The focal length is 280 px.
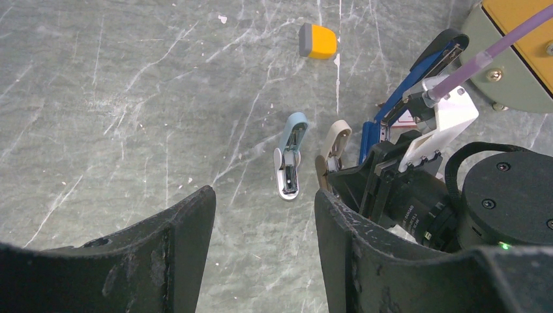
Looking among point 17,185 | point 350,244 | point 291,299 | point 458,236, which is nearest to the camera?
point 350,244

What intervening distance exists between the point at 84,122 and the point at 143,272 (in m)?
0.303

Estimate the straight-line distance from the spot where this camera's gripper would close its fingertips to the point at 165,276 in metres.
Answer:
0.074

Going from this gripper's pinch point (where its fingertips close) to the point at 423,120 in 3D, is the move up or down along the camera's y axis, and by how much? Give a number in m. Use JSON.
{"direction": "up", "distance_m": 0.047}

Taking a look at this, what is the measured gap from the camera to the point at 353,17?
0.457 metres

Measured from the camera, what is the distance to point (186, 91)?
13.67 inches

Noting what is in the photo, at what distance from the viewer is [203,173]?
1.106 feet

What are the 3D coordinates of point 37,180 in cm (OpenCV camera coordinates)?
(-24.2, 2.2, 28.2)

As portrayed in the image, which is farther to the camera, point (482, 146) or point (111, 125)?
point (111, 125)

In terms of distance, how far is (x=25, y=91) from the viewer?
0.958 feet

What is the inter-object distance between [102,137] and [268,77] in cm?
21.6

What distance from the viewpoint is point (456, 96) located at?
0.224m

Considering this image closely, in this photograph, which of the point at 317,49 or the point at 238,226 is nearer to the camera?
the point at 238,226

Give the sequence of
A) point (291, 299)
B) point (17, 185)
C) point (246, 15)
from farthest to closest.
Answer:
1. point (246, 15)
2. point (291, 299)
3. point (17, 185)

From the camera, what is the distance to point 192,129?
34.2 centimetres

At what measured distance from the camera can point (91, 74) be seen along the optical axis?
0.316 m

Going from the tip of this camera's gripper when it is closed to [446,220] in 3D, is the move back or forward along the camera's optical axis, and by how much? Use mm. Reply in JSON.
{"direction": "forward", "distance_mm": 74}

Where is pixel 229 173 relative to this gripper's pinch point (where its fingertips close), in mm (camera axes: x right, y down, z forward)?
(-50, 2, 198)

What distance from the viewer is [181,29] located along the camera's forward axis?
35.9cm

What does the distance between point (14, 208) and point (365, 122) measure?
43.0 centimetres

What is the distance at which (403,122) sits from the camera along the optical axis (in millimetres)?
434

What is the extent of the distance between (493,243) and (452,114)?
0.346 feet

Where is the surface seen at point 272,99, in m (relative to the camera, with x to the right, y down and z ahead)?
(-0.004, -0.080, 0.384)

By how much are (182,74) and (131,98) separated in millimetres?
66

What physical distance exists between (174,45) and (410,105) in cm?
28.5

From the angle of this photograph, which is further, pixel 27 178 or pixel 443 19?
pixel 443 19

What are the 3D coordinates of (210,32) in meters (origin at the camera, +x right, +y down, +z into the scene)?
(-0.086, -0.166, 0.371)
